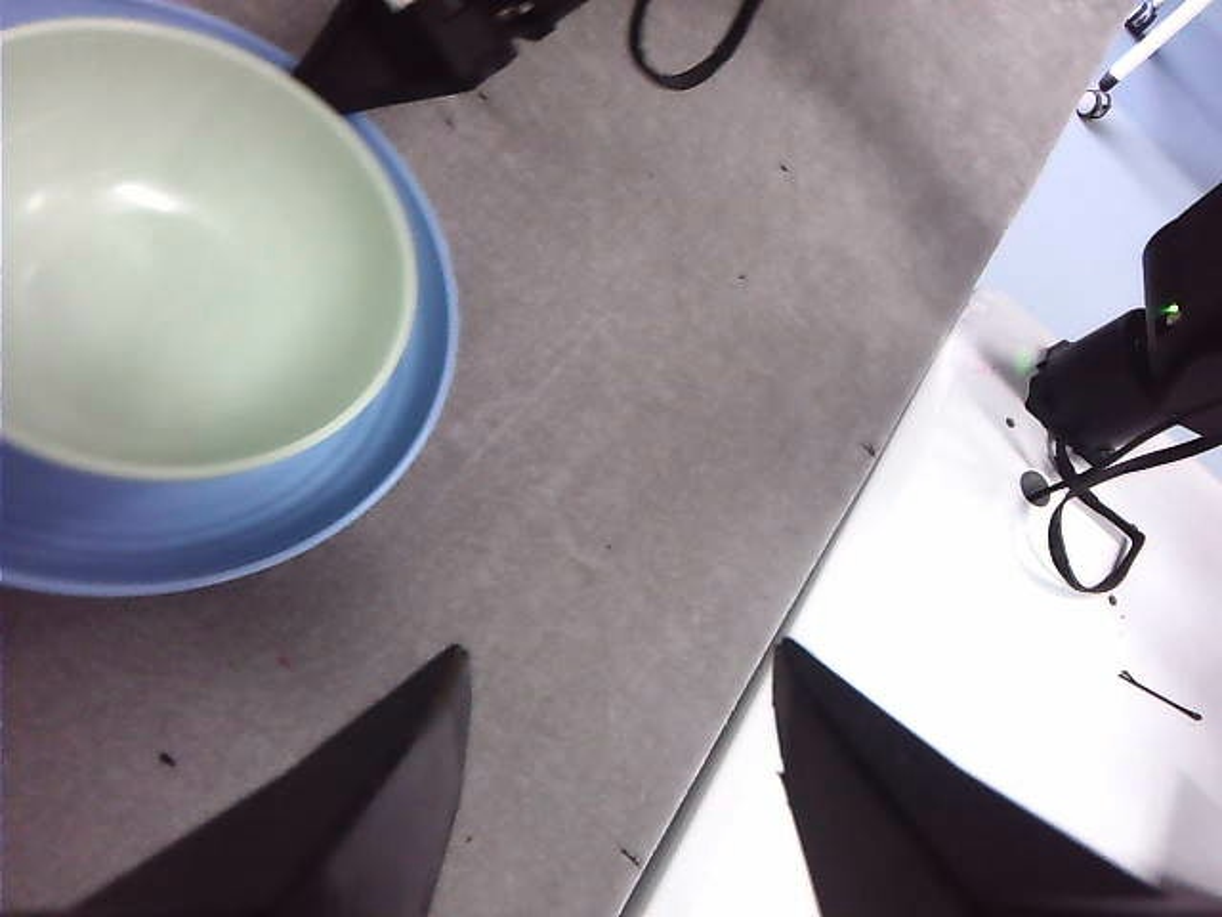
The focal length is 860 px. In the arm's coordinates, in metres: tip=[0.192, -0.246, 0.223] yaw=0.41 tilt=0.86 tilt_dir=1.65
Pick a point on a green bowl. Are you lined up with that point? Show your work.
Green bowl: pixel (210, 300)
Spot straight below the gripper: (424, 788)
Gap right in the picture ≈ -0.090 m
Gap up in the picture ≈ 0.147 m
Picture right, in the arm's axes = (cos(yaw), sin(yaw)) = (cos(0.41), sin(0.41)) = (0.917, 0.399)
Picture up, in the arm's axes = (-sin(yaw), cos(yaw)) = (-0.399, 0.917)
Move = gap right * picture right + gap up * picture up = -0.090 * (0.917, 0.399) + 0.147 * (-0.399, 0.917) = (-0.141, 0.099) m
Target = tip + move = (0.192, -0.246) + (-0.141, 0.099) = (0.051, -0.147) m
Distance to move = sqrt((-0.141)^2 + 0.099^2) = 0.172 m
Lined up (within 0.02 m)? 0.172 >= 0.02, so no
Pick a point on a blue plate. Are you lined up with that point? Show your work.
Blue plate: pixel (79, 533)
Spot straight below the gripper: (424, 788)
Gap right in the picture ≈ -0.110 m
Gap up in the picture ≈ 0.063 m
Picture right, in the arm's axes = (cos(yaw), sin(yaw)) = (cos(0.41), sin(0.41)) = (0.917, 0.399)
Picture up, in the arm's axes = (-sin(yaw), cos(yaw)) = (-0.399, 0.917)
Move = gap right * picture right + gap up * picture up = -0.110 * (0.917, 0.399) + 0.063 * (-0.399, 0.917) = (-0.126, 0.014) m
Target = tip + move = (0.192, -0.246) + (-0.126, 0.014) = (0.066, -0.232) m
Distance to move = sqrt((-0.126)^2 + 0.014^2) = 0.127 m
Lined up (within 0.02 m)? 0.127 >= 0.02, so no
